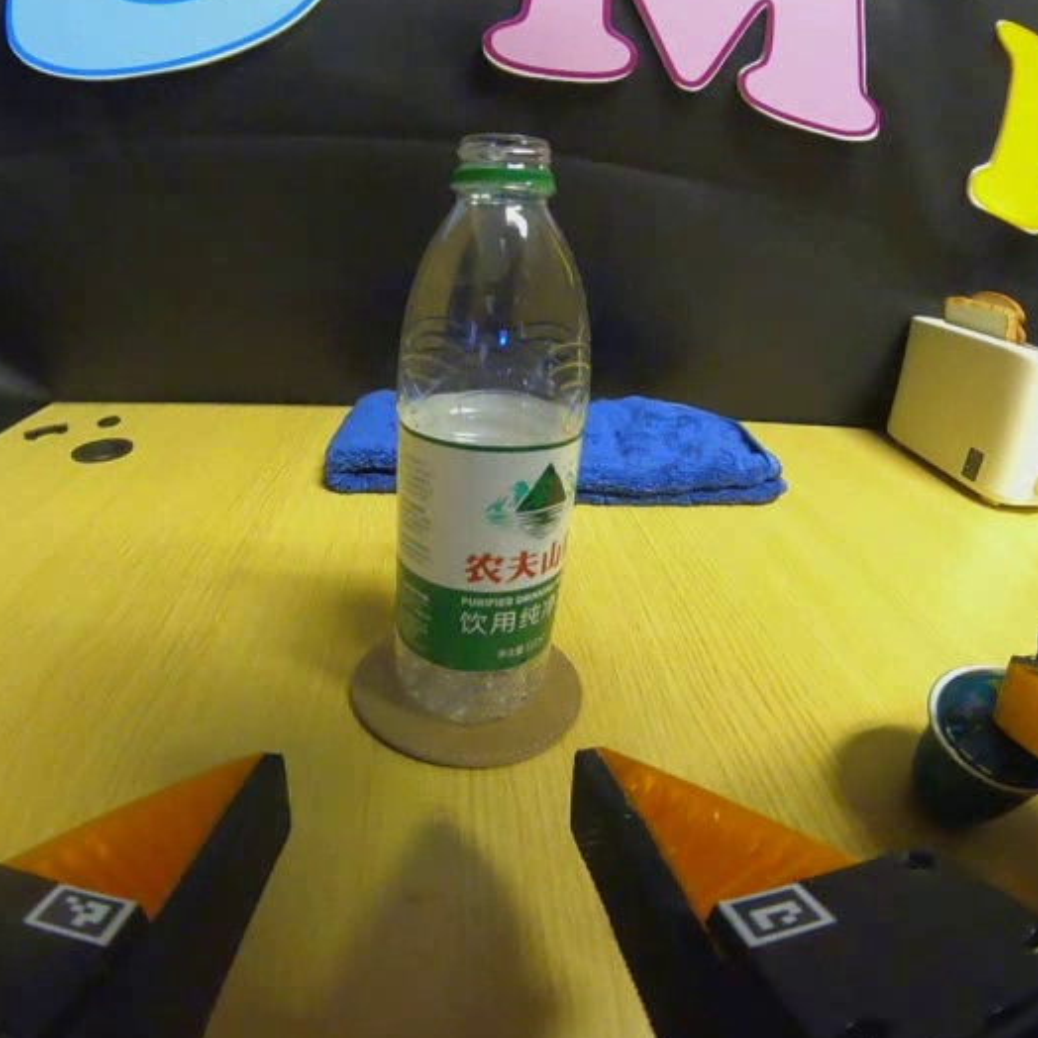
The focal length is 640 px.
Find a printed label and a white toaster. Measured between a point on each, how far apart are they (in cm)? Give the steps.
Printed label: pixel (482, 490), depth ≈ 18.3 cm
White toaster: pixel (993, 391), depth ≈ 43.1 cm
Difference across the image ≈ 50.9 cm
Depth difference = 43.1 - 18.3 = 24.8 cm
Distance = √(difference across the image² + depth difference²) = √(50.9² + 24.8²) = 56.6 cm
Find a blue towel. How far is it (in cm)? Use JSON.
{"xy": [666, 450], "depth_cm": 46.4}
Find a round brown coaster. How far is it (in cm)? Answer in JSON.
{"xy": [428, 737], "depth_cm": 21.5}
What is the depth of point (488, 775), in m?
0.202
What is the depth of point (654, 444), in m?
0.467
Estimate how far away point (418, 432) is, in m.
0.184
